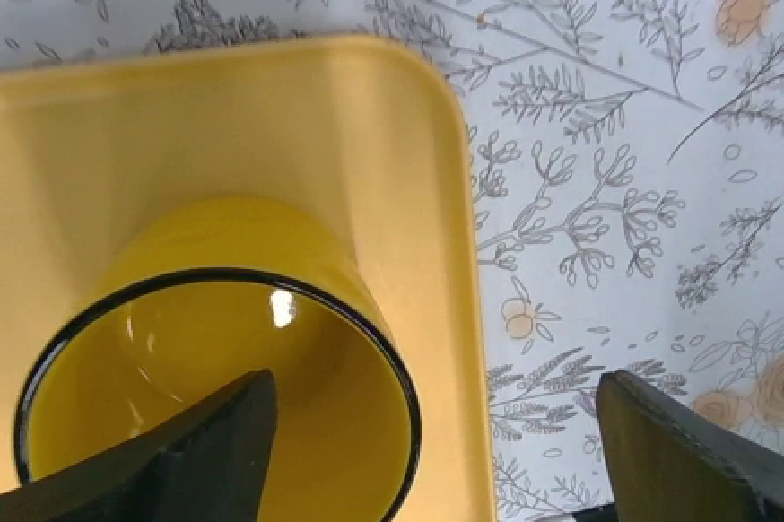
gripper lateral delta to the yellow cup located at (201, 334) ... Left 79 millimetres.
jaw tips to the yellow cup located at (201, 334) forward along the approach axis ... 60 millimetres.
